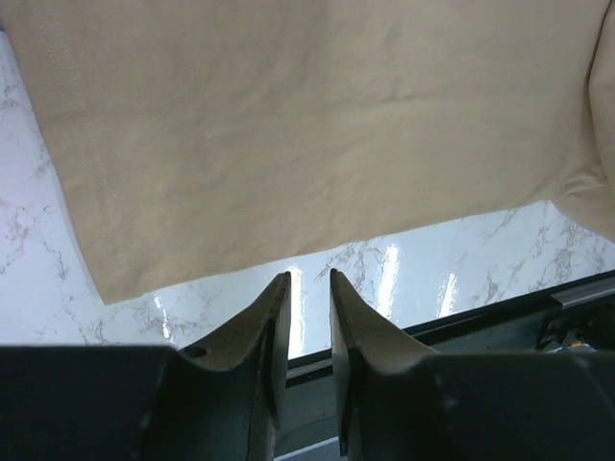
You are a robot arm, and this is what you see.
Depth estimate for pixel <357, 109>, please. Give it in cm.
24.9
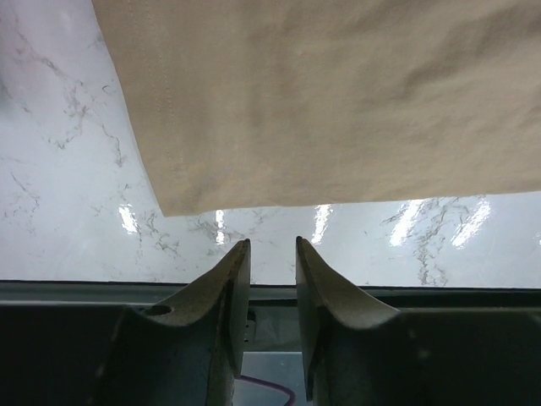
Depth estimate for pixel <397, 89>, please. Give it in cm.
16.4
